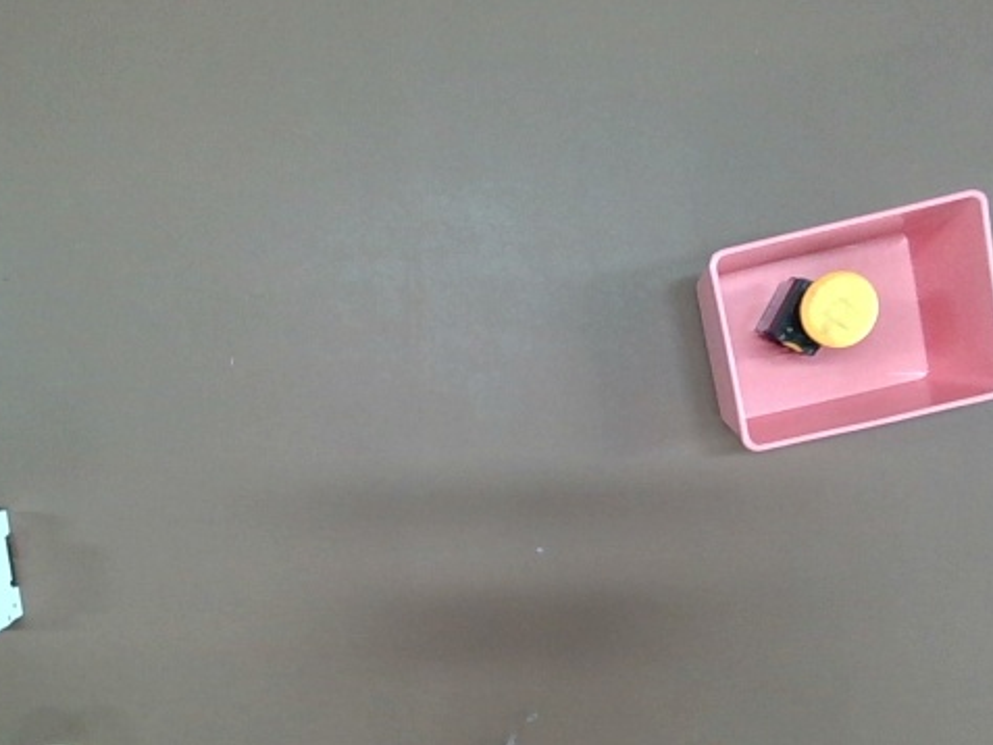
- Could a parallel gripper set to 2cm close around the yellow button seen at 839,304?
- no
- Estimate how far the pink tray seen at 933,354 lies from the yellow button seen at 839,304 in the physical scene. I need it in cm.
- Close to 11.7cm.
